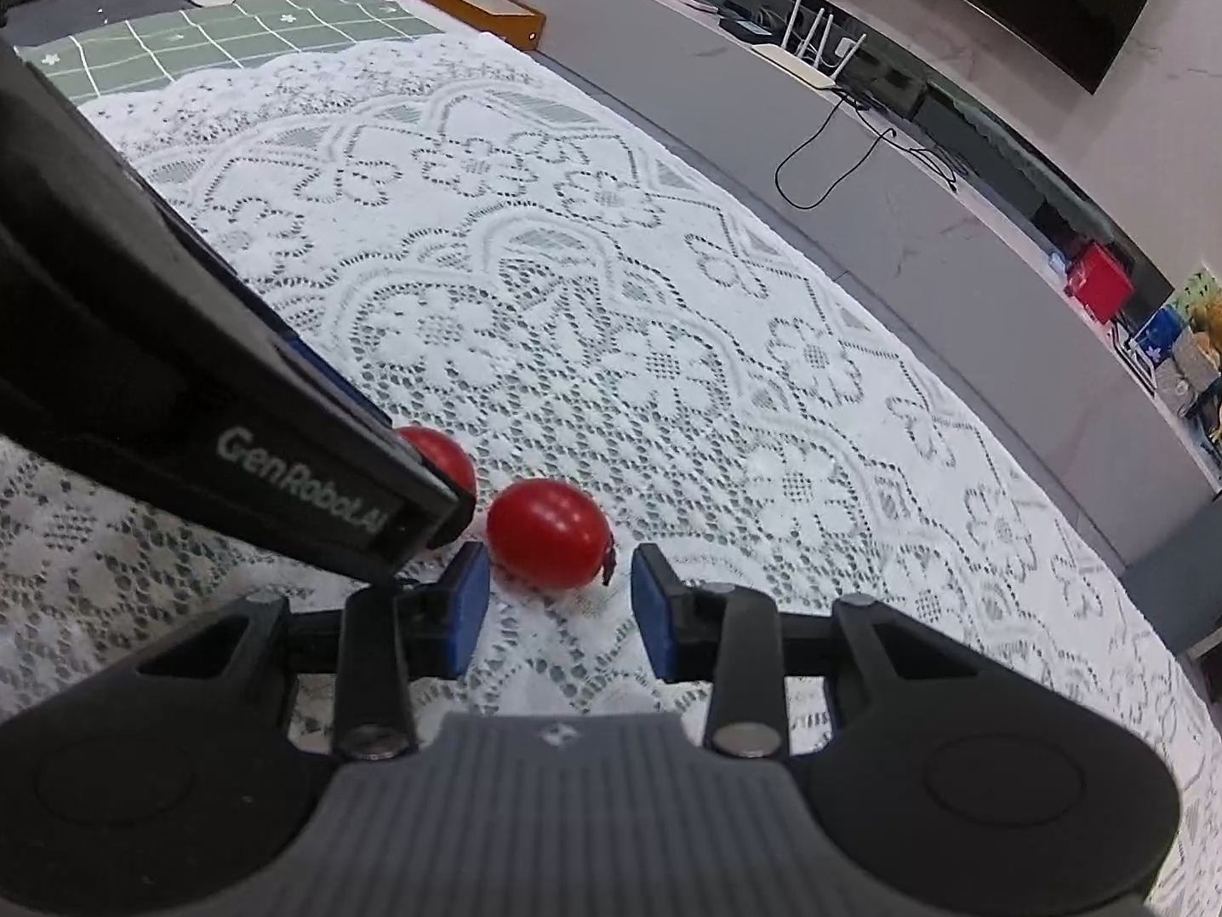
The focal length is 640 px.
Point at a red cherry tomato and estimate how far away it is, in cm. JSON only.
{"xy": [545, 530], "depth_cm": 16.9}
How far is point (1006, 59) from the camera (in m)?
1.037
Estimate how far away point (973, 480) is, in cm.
28.9
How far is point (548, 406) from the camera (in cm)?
23.0
